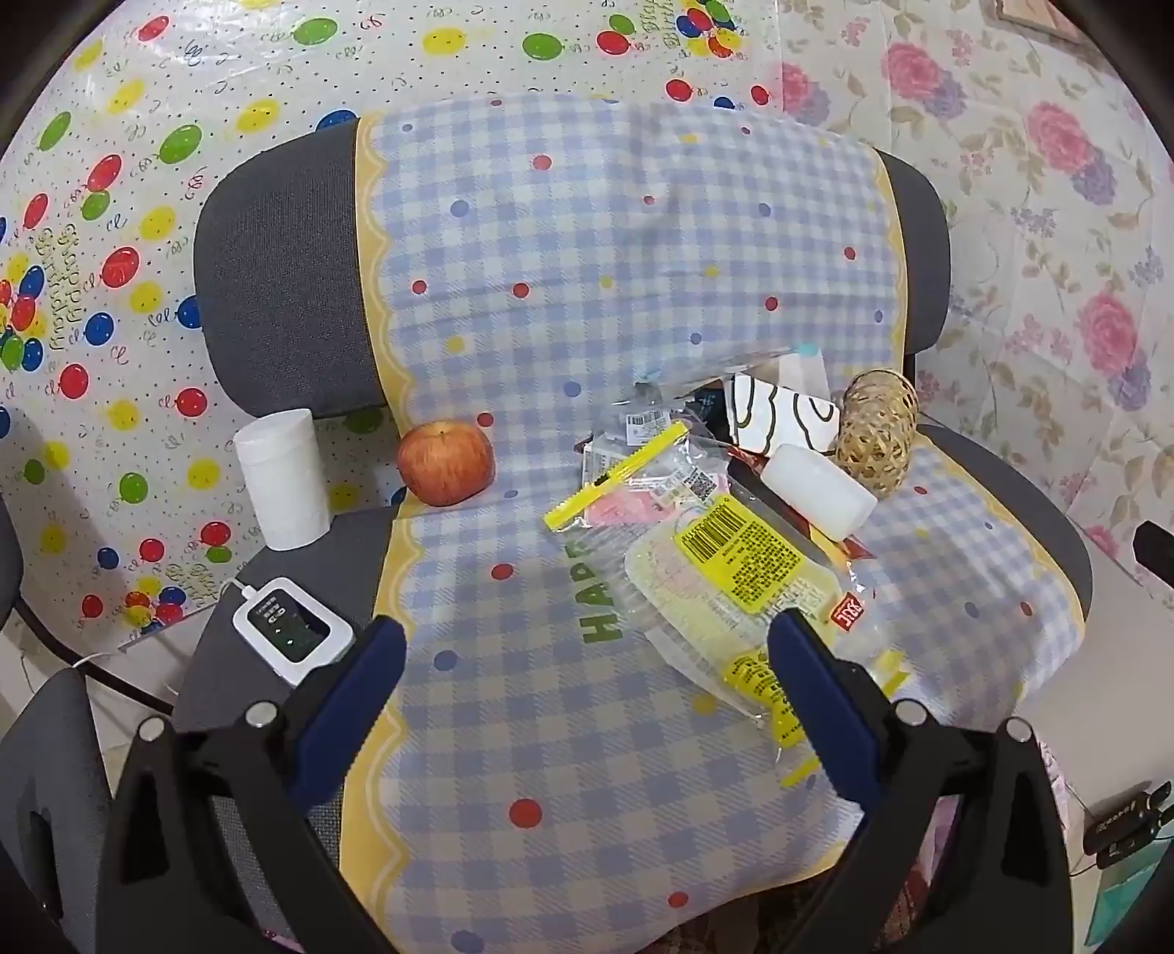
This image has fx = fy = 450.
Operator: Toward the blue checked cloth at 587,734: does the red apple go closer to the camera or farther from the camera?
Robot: closer
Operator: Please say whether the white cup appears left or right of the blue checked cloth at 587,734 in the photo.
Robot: left
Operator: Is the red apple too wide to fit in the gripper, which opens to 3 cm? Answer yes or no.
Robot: yes
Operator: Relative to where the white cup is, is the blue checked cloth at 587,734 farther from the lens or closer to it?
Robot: closer
